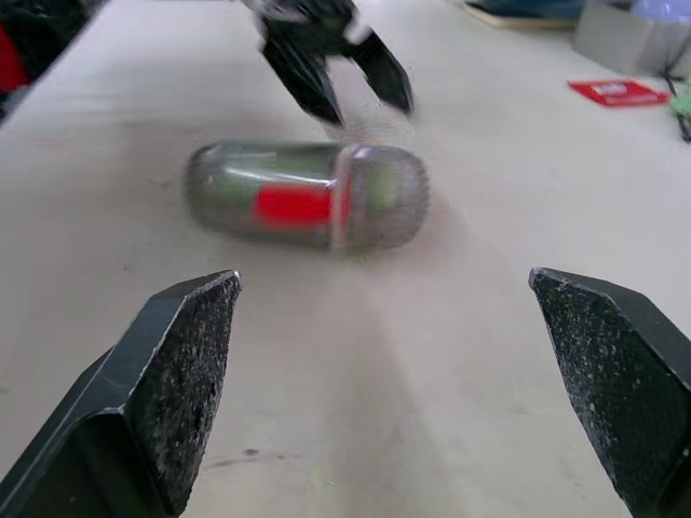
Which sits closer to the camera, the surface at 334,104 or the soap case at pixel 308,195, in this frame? I'd say the soap case at pixel 308,195.
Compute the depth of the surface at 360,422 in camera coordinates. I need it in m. Maybe 0.14 m.
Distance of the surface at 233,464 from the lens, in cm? About 13 cm from the camera.
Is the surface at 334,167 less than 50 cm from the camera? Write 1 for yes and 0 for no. 1
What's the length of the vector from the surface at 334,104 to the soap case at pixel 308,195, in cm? About 11 cm apart.
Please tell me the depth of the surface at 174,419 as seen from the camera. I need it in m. Approximately 0.07 m.
